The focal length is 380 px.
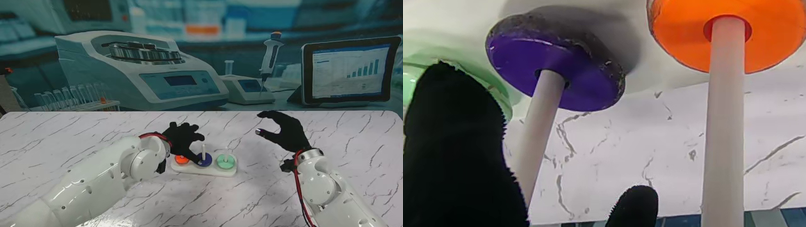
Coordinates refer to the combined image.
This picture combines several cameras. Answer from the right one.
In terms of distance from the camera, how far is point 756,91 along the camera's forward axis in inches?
6.93

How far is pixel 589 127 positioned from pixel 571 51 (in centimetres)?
11.6

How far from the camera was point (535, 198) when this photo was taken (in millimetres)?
415

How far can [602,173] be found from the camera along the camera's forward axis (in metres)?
0.31

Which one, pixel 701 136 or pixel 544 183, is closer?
pixel 701 136

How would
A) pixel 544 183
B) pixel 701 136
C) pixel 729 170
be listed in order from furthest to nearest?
pixel 544 183 > pixel 701 136 > pixel 729 170

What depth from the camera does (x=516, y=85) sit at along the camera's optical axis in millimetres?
168

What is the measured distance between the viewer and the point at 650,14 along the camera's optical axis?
0.12 m

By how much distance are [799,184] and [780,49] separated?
178 millimetres

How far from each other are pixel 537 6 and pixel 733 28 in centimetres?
7.3

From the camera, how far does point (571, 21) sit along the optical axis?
0.15 meters

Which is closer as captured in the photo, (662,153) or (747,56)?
(747,56)

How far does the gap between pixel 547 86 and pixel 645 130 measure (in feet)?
0.33

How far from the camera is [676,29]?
0.12 meters

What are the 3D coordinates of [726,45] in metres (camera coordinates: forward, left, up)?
(0.106, -0.035, 0.020)

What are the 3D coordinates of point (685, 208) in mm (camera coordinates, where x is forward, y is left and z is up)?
(349, -78, -90)

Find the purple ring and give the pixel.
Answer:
(556,64)

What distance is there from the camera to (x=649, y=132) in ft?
0.77
